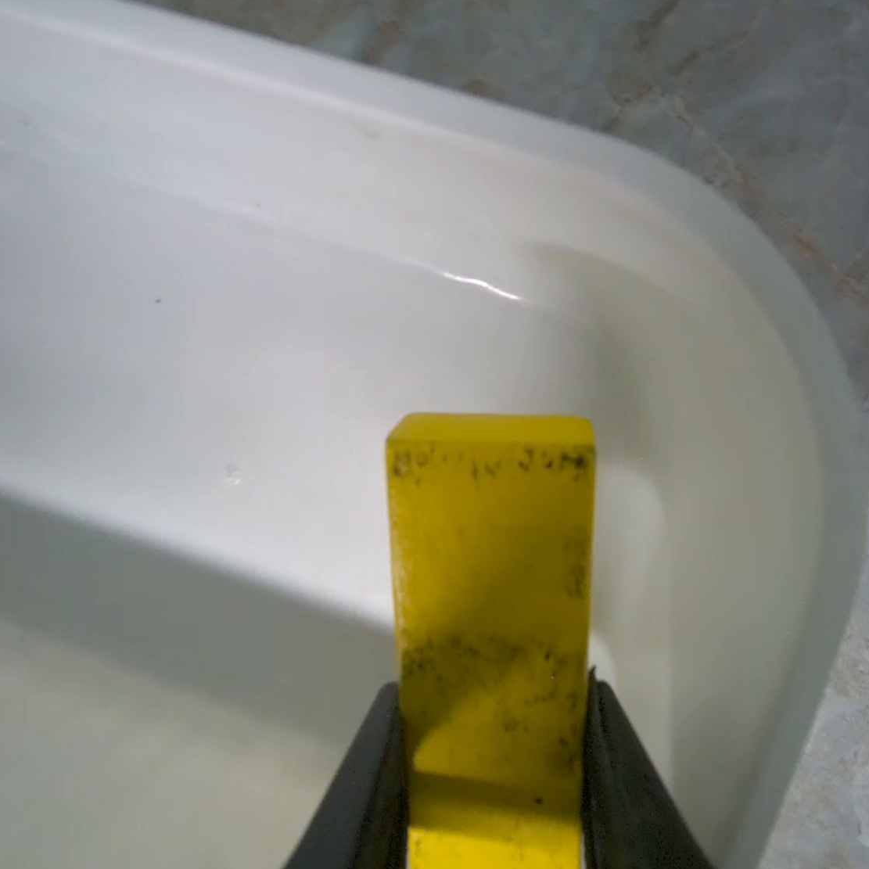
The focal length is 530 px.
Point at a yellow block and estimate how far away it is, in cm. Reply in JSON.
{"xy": [492, 480], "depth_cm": 7.2}
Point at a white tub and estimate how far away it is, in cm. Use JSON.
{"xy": [116, 252], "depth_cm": 13.8}
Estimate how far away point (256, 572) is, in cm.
14.7
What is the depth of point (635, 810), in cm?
6.6
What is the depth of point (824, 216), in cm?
13.0
